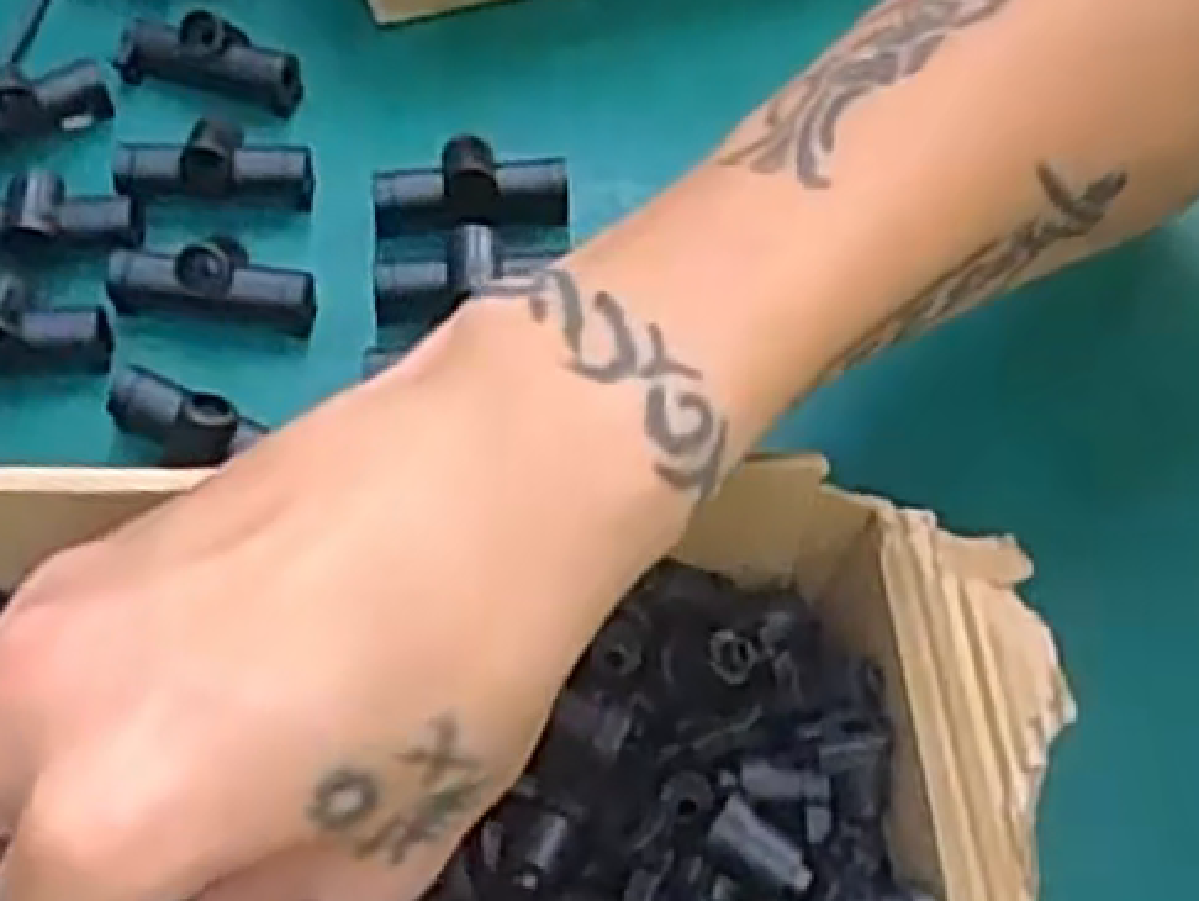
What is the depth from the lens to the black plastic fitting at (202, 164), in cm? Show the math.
Edges: (116, 157), (314, 169)
Physical size parallel to the image plane: about 5.1 cm
Size in pixels = sqrt((314 - 116)^2 + (169 - 157)^2) = 198 px
Focal length: about 1670 px
Depth = focal length * physical size / size in pixels = 1670 * 5.1 / 198 = 43.0 cm
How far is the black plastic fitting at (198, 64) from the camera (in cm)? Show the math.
Edges: (119, 45), (304, 87)
Physical size parallel to the image plane: about 5.1 cm
Size in pixels = sqrt((304 - 119)^2 + (87 - 45)^2) = 190 px
Depth = focal length * physical size / size in pixels = 1670 * 5.1 / 190 = 44.8 cm
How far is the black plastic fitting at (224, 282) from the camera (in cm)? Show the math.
Edges: (107, 268), (315, 294)
Physical size parallel to the image plane: about 5.2 cm
Size in pixels = sqrt((315 - 107)^2 + (294 - 268)^2) = 210 px
Depth = focal length * physical size / size in pixels = 1670 * 5.2 / 210 = 41.4 cm
